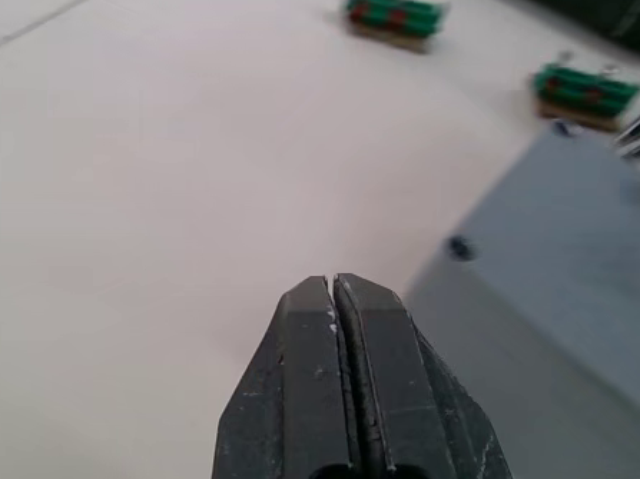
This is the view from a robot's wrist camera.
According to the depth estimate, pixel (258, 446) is 0.06 meters from the camera.
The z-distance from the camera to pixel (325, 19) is 0.29 meters.
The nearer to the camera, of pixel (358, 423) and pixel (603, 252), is pixel (358, 423).
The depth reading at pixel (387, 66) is 0.28 meters.
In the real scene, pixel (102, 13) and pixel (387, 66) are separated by 0.14 meters, point to point.
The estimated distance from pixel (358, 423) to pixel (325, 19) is 0.26 meters.
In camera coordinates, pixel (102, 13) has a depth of 0.25 meters.
